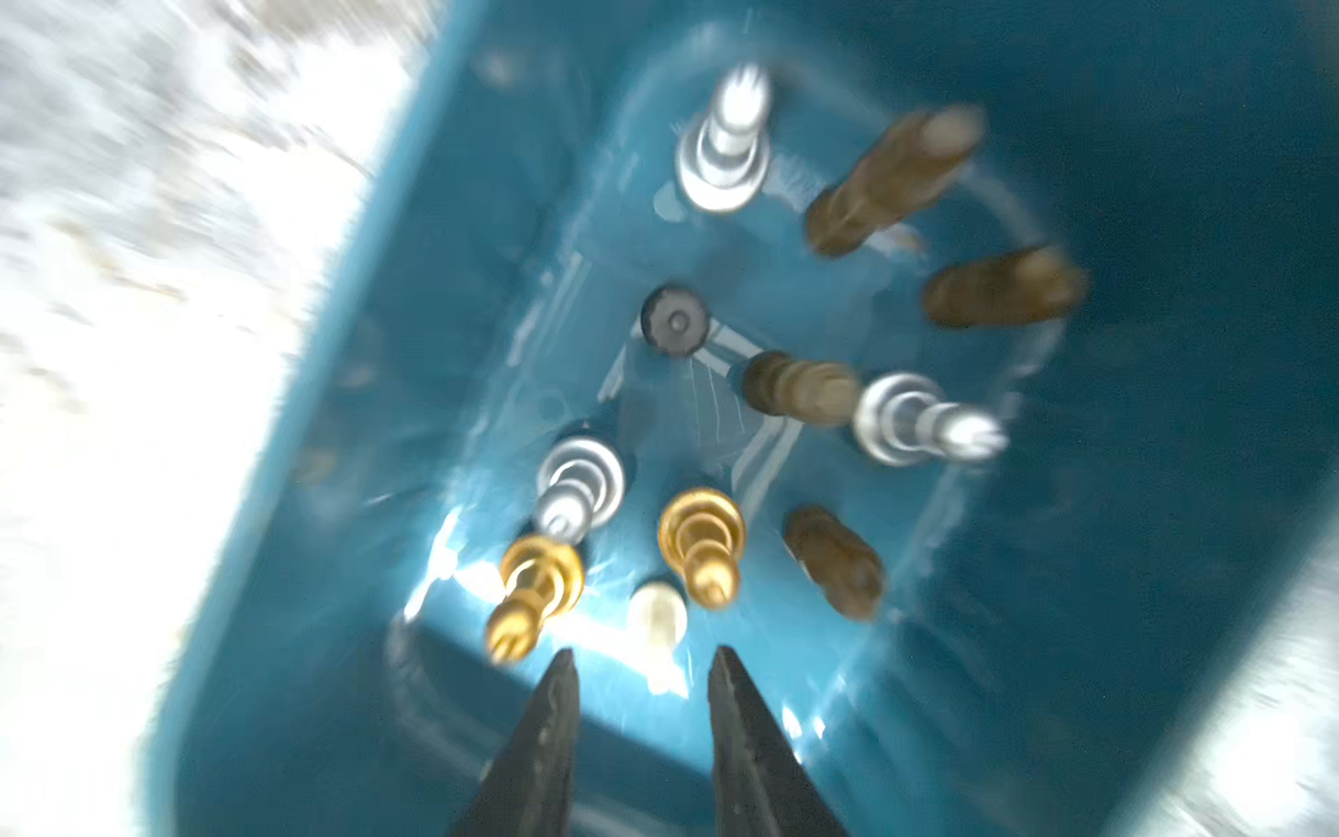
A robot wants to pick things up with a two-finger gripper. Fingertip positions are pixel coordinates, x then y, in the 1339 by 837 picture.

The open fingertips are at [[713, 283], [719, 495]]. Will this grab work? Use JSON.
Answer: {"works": false, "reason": "slips"}

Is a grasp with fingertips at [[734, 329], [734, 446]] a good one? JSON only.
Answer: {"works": false, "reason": "blocked"}

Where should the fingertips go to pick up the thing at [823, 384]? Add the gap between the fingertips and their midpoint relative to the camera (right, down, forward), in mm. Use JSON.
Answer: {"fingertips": [[775, 455], [791, 317]], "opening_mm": 35, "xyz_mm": [36, -5, 126]}

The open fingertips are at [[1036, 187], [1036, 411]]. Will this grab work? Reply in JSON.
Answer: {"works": false, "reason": "slips"}

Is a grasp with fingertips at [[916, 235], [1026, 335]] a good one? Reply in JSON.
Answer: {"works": true}

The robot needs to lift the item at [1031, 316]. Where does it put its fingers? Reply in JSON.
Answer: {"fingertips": [[928, 368], [977, 223]]}

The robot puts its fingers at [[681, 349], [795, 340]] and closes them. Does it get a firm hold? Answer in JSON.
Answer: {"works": false, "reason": "finger_hits_object"}

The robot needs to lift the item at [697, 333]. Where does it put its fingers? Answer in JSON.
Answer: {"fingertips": [[620, 285], [723, 377]]}

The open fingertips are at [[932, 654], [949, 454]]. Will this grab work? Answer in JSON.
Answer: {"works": false, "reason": "misses"}

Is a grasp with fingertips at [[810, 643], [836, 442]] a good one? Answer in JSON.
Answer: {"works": true}

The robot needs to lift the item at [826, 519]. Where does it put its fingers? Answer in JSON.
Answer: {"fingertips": [[760, 545], [875, 539]]}

